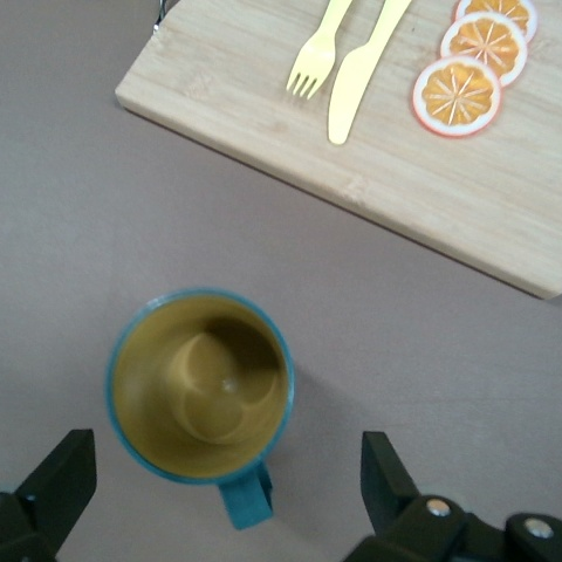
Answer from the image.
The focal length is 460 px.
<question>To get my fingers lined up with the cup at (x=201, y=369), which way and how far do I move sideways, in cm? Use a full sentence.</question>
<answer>The horizontal offset in the image from the tool tip to the cup at (x=201, y=369) is 2.4 cm to the left.</answer>
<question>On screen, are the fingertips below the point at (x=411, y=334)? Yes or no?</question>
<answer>Yes.</answer>
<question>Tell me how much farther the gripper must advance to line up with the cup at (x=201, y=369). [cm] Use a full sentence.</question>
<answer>In the pointing direction, the distance still to close between the jaws and the cup at (x=201, y=369) is 12.3 cm.</answer>
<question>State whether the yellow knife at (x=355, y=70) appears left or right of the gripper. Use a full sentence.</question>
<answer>Aligning the TCP with the yellow knife at (x=355, y=70) requires a shift to the right.</answer>
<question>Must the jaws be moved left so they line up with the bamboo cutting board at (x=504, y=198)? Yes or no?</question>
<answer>No.</answer>
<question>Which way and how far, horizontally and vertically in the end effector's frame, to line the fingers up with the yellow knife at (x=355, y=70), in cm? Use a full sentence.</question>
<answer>To center the yellow knife at (x=355, y=70) on the tool axis, the gripper moves 7.9 cm to the right and 19.8 cm up.</answer>
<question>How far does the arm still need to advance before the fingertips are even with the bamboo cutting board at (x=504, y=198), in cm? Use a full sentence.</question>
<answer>Looking down the gripper's axis, the fingertips are behind the bamboo cutting board at (x=504, y=198) by 13.8 cm.</answer>
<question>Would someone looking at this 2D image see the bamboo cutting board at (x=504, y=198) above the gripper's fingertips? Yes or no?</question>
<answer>Yes.</answer>
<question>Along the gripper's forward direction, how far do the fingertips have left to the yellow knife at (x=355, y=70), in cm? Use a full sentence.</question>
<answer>For the fingertips to be even with the yellow knife at (x=355, y=70), the arm must advance 16.9 cm.</answer>
